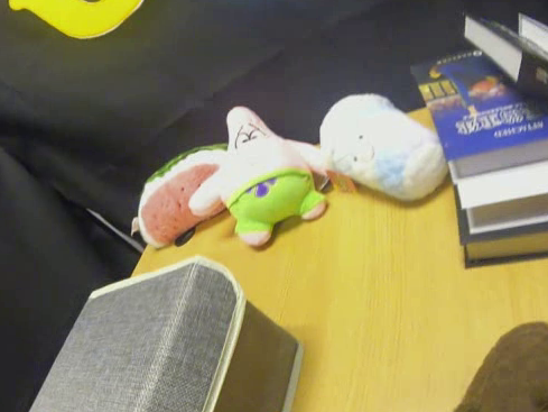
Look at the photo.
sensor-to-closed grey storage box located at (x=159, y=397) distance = 19.7 centimeters.
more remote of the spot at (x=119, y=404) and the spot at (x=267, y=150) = The spot at (x=267, y=150).
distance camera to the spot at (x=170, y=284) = 28.3 centimeters.
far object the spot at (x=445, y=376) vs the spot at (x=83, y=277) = The spot at (x=83, y=277).
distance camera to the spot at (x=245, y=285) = 50.5 centimeters.
